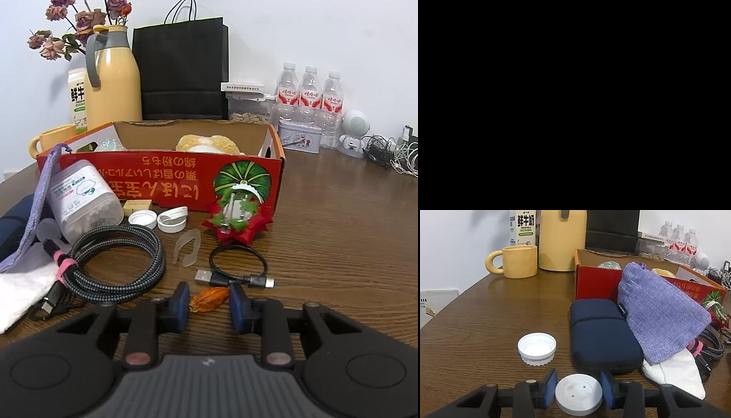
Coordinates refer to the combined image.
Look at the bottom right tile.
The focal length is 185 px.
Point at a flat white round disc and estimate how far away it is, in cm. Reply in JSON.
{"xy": [578, 395], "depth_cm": 14.0}
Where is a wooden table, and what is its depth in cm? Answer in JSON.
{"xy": [482, 336], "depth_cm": 22.2}
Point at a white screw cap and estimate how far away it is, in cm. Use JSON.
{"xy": [536, 348], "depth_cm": 18.6}
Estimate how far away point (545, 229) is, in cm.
46.1
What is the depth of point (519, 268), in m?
0.43
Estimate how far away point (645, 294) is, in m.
0.23
